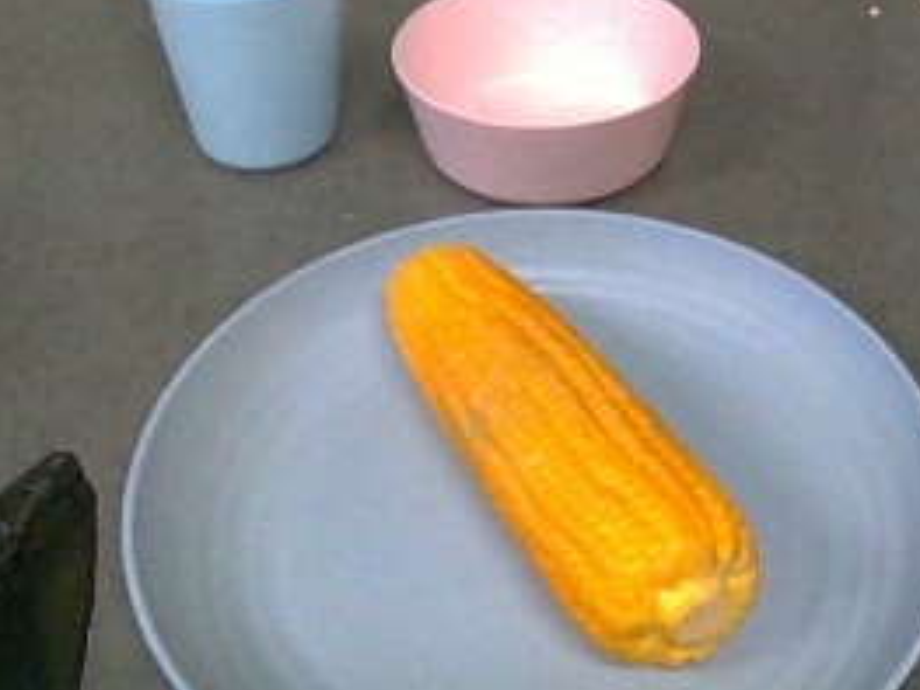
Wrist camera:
What's the actual width across the corn seen at (568, 450)?
Answer:
4.7 centimetres
Give me the depth of the corn seen at (568, 450).
Answer:
35.9 centimetres
